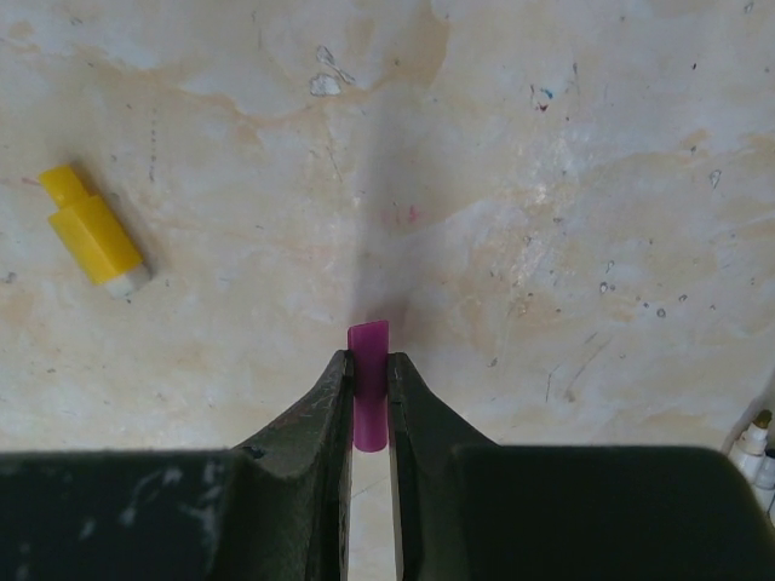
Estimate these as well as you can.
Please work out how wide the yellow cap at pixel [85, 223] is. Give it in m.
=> 0.016 meters, roughly.
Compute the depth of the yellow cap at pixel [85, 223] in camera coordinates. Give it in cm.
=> I'd say 13.7 centimeters.
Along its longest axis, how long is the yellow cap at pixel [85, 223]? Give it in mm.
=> That's around 35 millimeters.
